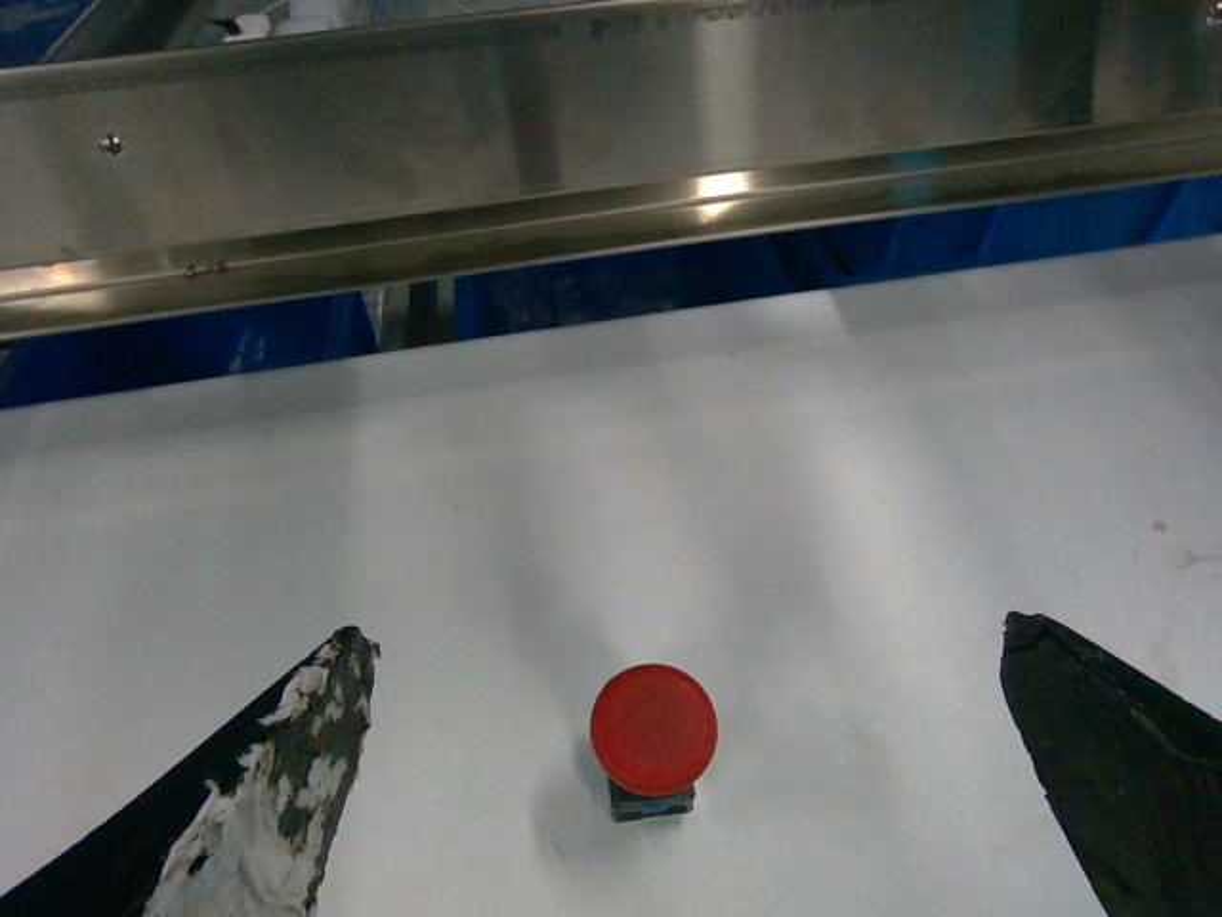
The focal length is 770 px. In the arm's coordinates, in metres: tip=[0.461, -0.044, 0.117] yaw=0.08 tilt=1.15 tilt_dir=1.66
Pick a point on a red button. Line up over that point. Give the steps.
Red button: at (653, 734)
Spot straight below the gripper: (681, 877)
Error right in the picture ≈ -0.007 m
Error up in the picture ≈ 0.029 m
Picture right, in the arm's axes = (cos(yaw), sin(yaw)) = (cos(0.08), sin(0.08)) = (0.997, 0.080)
Picture up, in the arm's axes = (-sin(yaw), cos(yaw)) = (-0.080, 0.997)
Move = error right × picture right + error up × picture up = -0.007 × (0.997, 0.080) + 0.029 × (-0.080, 0.997) = (-0.009, 0.028) m
Target = tip + move = (0.461, -0.044) + (-0.009, 0.028) = (0.452, -0.016) m
Distance to move = √((-0.009)² + 0.028²) = 0.029 m
Lined up before moving (within 0.02 m)? 0.029 ≥ 0.02, so no
